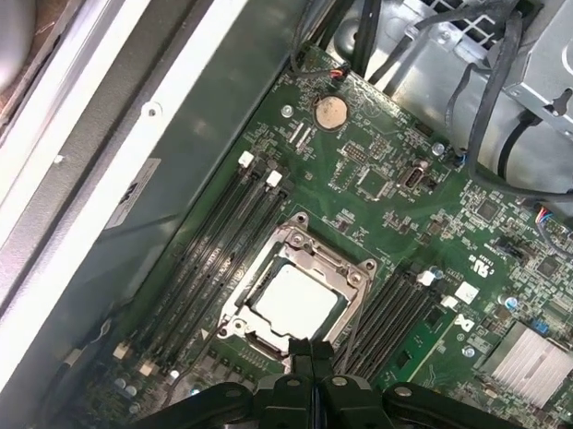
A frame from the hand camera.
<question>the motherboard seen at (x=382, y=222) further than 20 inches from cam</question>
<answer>No.</answer>
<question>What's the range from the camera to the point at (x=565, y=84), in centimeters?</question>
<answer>Roughly 15.5 centimeters from the viewpoint.</answer>
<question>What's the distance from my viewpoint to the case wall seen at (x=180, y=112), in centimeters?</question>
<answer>Estimated at 9.5 centimeters.</answer>
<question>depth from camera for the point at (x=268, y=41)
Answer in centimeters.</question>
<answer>That's 17.3 centimeters.</answer>
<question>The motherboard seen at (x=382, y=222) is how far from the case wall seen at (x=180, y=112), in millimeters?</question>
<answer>Around 179 millimeters.</answer>
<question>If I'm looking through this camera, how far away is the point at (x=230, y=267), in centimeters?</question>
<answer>The camera is 24.5 centimeters from the point at (x=230, y=267).</answer>
